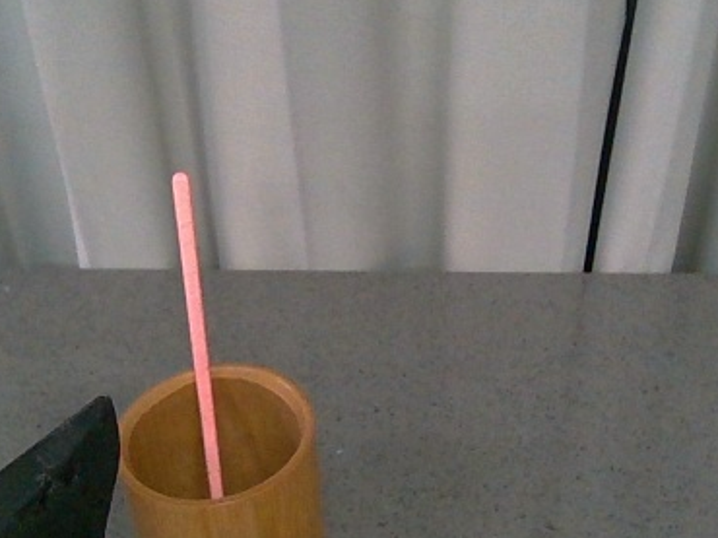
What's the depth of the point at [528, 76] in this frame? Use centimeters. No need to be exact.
57
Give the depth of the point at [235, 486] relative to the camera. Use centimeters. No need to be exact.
38
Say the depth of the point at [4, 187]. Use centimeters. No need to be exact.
69
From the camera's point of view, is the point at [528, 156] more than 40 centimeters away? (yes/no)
yes
